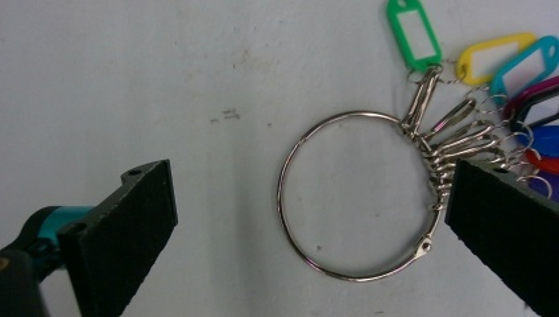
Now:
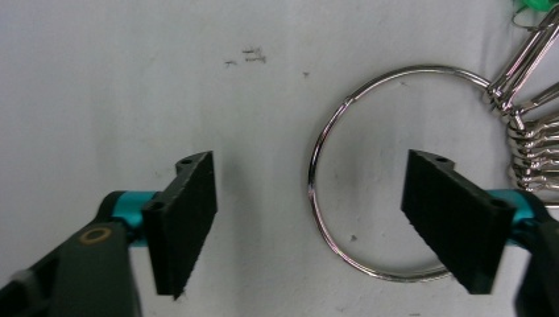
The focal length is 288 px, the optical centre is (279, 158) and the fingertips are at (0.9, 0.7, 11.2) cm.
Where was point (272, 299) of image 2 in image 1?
[256, 309]
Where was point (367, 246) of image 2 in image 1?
[330, 254]
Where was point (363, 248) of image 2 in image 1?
[327, 256]
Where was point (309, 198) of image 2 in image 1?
[279, 216]
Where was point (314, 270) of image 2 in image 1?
[290, 279]
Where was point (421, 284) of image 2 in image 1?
[379, 283]
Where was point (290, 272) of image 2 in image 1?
[270, 283]
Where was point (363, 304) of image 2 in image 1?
[334, 307]
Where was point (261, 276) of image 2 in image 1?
[246, 288]
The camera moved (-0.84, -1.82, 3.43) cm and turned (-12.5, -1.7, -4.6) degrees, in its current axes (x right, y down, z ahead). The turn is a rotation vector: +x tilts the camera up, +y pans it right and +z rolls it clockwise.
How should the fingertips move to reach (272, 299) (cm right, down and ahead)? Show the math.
Match in image 1: (256, 309)
Lens distortion: small
Without the rotation = (256, 309) rotated by (12.5, 1.7, 4.6) degrees = (258, 234)
Shift in y = 234 − 299 = -65 px
Pixels from centre = 234 − 158 = 76 px
Depth = (focal length × move down − pixels from centre × move ahead) ÷ shift = (288 × (-1.82) − 76 × 3.43) ÷ (-65) = (-524.16 − 260.68) ÷ (-65) = -784.84 ÷ (-65) = 12.1 cm
Right of the camera = (x − centre x) × depth ÷ focal length = (272 − 279) × 12.1 ÷ 288 = -0.3 cm
Down from the camera = (y − centre y) × depth ÷ focal length = (299 − 158) × 12.1 ÷ 288 = 5.9 cm
Offset = (right, down, depth) − fingertips = (-0.3, 5.9, 12.1) − (0.9, 0.7, 11.2) = (-1.2, 5.2, 0.9) cm
Would closing now pinch that exact spot? no
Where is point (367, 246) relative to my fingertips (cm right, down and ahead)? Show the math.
Match in image 1: (330, 254)
Lens distortion: small
Without the rotation = (330, 254) rotated by (12.5, 1.7, 4.6) degrees = (331, 192)
Shift in y = 192 − 246 = -54 px
Pixels from centre = 192 − 158 = 34 px
Depth = (focal length × move down − pixels from centre × move ahead) ÷ shift = (288 × (-1.82) − 34 × 3.43) ÷ (-54) = (-524.16 − 116.62) ÷ (-54) = -640.78 ÷ (-54) = 11.9 cm
Right of the camera = (x − centre x) × depth ÷ focal length = (367 − 279) × 11.9 ÷ 288 = 3.6 cm
Down from the camera = (y − centre y) × depth ÷ focal length = (246 − 158) × 11.9 ÷ 288 = 3.6 cm
Offset = (right, down, depth) − fingertips = (3.6, 3.6, 11.9) − (0.9, 0.7, 11.2) = (2.7, 2.9, 0.7) cm
Would closing now pinch that exact spot? no
